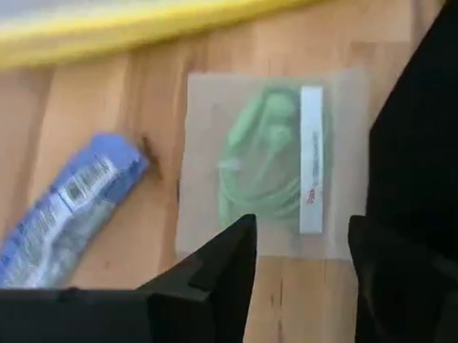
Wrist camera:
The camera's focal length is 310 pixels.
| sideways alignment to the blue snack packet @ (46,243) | left by 13 cm |
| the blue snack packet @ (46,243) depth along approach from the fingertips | 4 cm |
